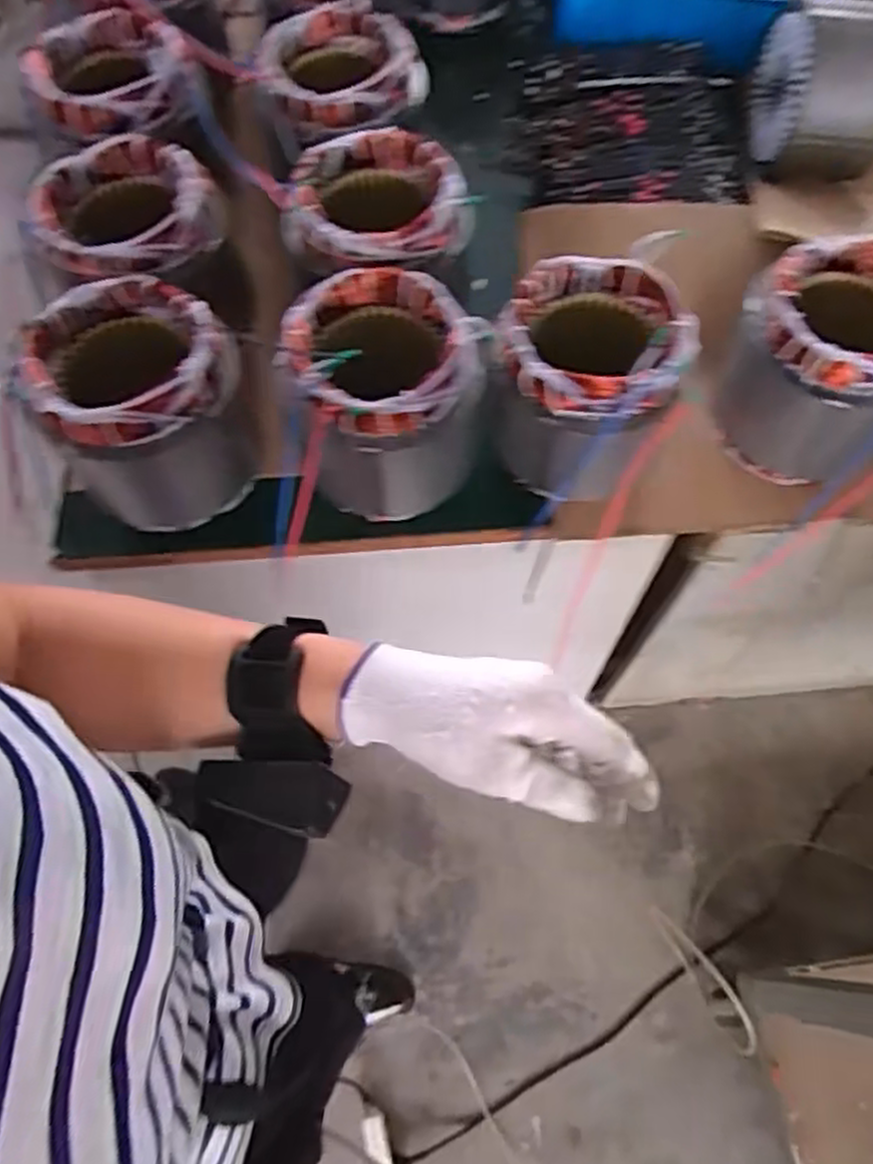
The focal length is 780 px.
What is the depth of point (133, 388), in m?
0.565
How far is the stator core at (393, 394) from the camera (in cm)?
62.6
